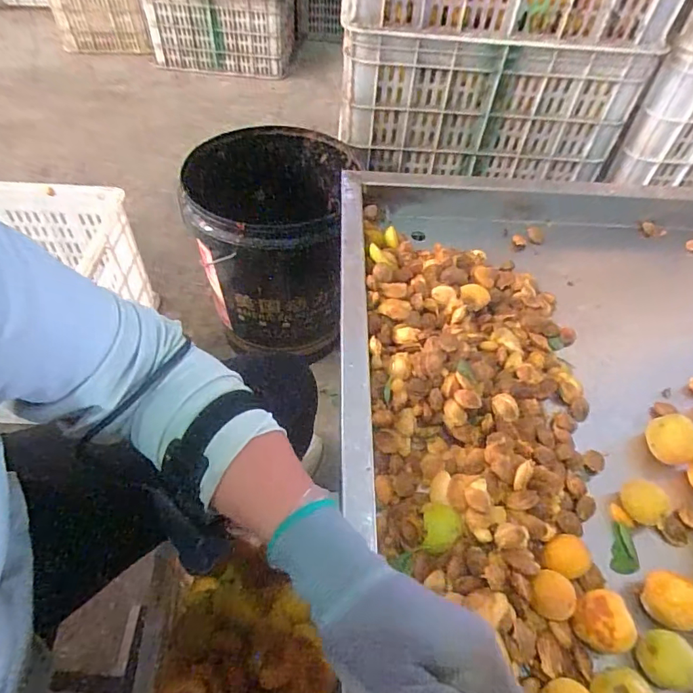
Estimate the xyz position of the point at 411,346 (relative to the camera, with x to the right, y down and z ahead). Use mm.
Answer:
(65, 0, 476)

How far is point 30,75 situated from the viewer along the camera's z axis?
153.9 cm

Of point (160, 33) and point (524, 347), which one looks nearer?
point (524, 347)

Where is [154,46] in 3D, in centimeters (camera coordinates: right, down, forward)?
(-68.2, -106.6, 171.0)

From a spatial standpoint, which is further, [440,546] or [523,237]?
[523,237]

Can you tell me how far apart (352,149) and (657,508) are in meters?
0.734

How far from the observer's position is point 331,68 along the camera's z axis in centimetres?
161.2

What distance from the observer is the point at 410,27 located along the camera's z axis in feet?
2.357

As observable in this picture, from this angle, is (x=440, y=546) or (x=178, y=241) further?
(x=178, y=241)

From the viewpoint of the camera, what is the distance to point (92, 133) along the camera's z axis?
143.0 centimetres

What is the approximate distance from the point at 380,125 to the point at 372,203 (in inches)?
11.51

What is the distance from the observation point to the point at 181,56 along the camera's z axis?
1692mm

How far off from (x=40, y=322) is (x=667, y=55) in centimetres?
94.1

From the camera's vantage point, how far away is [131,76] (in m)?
1.483

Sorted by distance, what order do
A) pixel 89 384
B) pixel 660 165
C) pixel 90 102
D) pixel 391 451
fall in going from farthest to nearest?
1. pixel 90 102
2. pixel 660 165
3. pixel 391 451
4. pixel 89 384

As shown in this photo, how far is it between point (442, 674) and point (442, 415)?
258 mm

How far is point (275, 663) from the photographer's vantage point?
473mm

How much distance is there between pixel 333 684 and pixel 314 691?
0.065 feet

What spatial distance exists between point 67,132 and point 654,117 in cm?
152.6

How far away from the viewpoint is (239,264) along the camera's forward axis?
755mm

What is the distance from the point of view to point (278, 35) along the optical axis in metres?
1.566

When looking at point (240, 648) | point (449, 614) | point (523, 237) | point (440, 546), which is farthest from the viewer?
point (523, 237)

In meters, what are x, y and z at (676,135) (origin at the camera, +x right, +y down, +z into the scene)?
(0.577, -0.369, 0.843)
